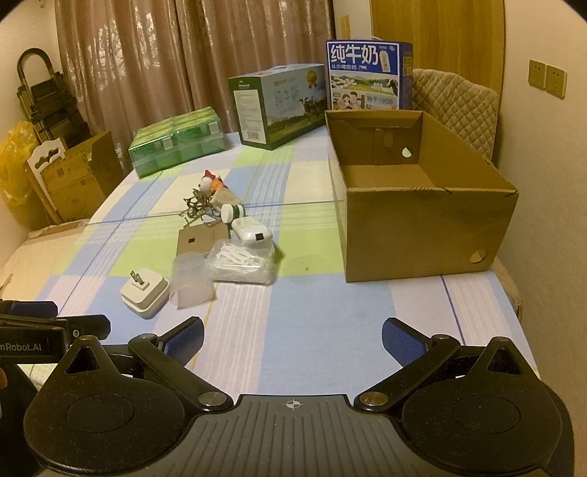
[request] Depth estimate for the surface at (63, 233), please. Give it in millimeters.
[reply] Estimated at 1076 millimeters.
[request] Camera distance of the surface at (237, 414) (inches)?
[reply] Around 2.0 inches.
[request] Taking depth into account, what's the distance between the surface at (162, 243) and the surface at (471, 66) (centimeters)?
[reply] It comes to 102.6 centimeters.
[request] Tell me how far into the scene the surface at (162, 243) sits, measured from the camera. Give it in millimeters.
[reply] The camera is 445 millimeters from the surface at (162, 243).
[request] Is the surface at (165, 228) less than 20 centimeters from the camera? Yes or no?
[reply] no
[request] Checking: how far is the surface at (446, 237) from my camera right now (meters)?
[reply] The depth is 0.281 meters.
